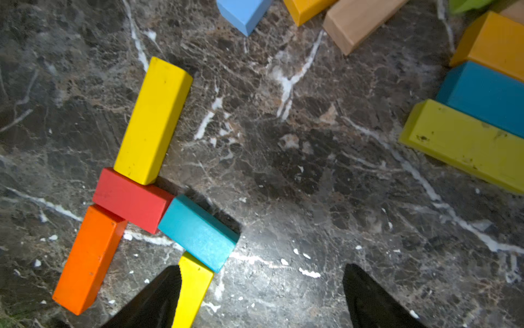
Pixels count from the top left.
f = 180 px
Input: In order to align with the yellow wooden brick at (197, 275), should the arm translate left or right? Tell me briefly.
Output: For the yellow wooden brick at (197, 275), it's left.
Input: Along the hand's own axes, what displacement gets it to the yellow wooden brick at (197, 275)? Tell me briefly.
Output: Move 5.0 cm left, 4.9 cm down and 3.3 cm forward.
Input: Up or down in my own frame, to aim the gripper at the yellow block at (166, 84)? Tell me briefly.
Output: Go up.
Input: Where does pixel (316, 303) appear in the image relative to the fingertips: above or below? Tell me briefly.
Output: In the image, pixel (316, 303) is below the fingertips.
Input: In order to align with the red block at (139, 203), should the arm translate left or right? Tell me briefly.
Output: For the red block at (139, 203), it's left.
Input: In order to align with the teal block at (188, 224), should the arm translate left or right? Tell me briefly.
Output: For the teal block at (188, 224), it's left.
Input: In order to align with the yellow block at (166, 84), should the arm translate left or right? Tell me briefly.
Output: For the yellow block at (166, 84), it's left.
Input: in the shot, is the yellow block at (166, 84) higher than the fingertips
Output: Yes.
